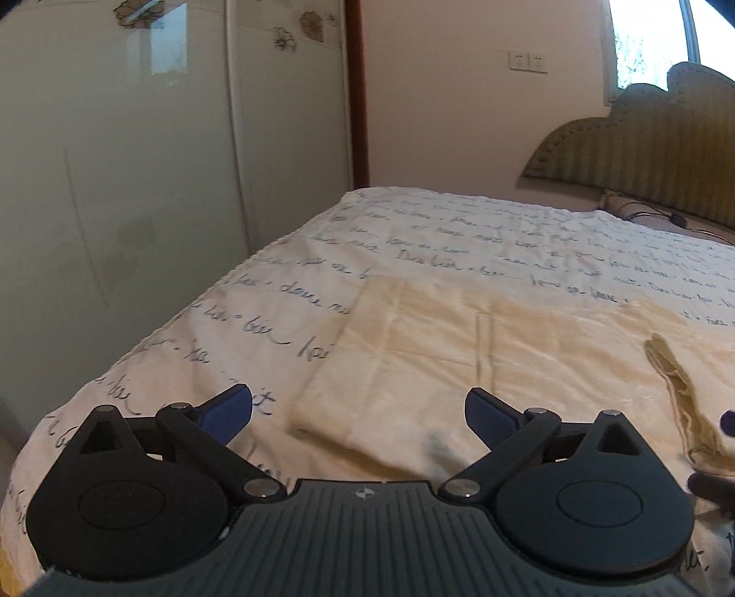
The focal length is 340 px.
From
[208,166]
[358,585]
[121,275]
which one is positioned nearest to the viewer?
[358,585]

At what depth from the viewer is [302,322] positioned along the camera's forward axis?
30.4 cm

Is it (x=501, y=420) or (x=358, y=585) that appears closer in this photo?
(x=358, y=585)

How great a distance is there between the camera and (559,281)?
1.235 ft

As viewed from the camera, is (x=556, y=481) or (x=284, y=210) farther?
(x=284, y=210)

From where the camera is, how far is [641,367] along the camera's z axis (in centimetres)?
22.6

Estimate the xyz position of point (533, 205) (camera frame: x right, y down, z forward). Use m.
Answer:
(0.387, -0.234, 0.692)

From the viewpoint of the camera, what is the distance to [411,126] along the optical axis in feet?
4.590

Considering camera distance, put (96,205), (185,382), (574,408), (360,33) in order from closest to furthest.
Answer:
1. (574,408)
2. (185,382)
3. (96,205)
4. (360,33)

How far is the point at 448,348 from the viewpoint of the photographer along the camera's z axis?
266mm

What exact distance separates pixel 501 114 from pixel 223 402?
1552 mm

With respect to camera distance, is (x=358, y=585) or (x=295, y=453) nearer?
(x=358, y=585)

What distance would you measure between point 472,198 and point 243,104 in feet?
2.127

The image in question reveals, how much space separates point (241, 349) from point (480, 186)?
1.445m

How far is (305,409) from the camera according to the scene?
17.8cm

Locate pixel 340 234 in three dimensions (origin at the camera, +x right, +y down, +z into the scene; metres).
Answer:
(-0.034, -0.106, 0.484)

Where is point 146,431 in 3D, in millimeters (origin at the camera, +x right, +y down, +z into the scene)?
(-62, 35, 78)

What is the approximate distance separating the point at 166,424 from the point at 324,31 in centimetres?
150.0

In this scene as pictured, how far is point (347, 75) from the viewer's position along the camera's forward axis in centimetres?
130.1

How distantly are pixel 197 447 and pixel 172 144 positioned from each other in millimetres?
734

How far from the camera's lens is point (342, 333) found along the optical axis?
26.8cm

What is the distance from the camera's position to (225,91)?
0.673 metres

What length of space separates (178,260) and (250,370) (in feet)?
1.817
